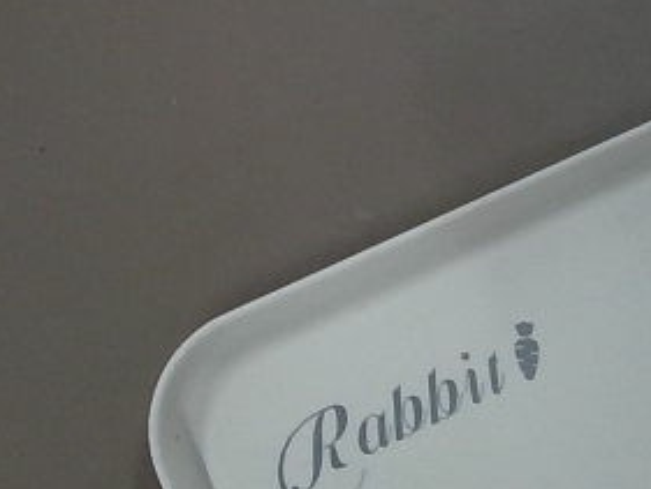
> Depth estimate for the surface at (554,110), please. Roughly is fine.
34 centimeters
> Depth estimate for the surface at (140,237), please. Roughly is fine.
33 centimeters
> Depth estimate for the surface at (177,478), please. Roughly is fine.
30 centimeters
> Depth estimate for the surface at (485,19), please. Roughly is fine.
35 centimeters
> Depth estimate for the surface at (362,98), please. Roughly is fine.
35 centimeters
